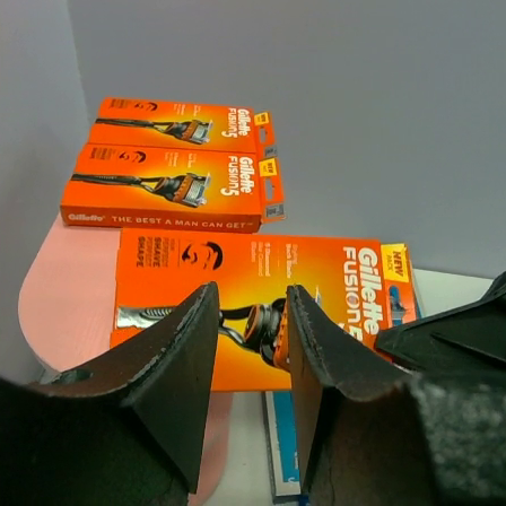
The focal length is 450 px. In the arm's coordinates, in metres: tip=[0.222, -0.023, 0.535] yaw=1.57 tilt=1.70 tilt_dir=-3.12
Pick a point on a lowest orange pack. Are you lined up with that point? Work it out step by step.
Lowest orange pack: at (358, 279)
Going straight down, the gripper lands at: (227, 456)
Offset right in the picture: about 0.075 m
Offset up in the picture: about 0.101 m
Picture right, in the arm's axes = (cos(yaw), sin(yaw)) = (cos(1.57), sin(1.57)) = (0.001, 1.000)
Picture up, in the arm's axes = (-sin(yaw), cos(yaw)) = (-1.000, 0.001)
Move = offset right * picture right + offset up * picture up = 0.075 * (0.001, 1.000) + 0.101 * (-1.000, 0.001) = (-0.101, 0.075) m
Target = tip + move = (0.222, -0.023) + (-0.101, 0.075) = (0.121, 0.052) m
Length of the move = sqrt((-0.101)^2 + 0.075^2) = 0.126 m
Lined up (within 0.02 m)? 0.126 >= 0.02, so no
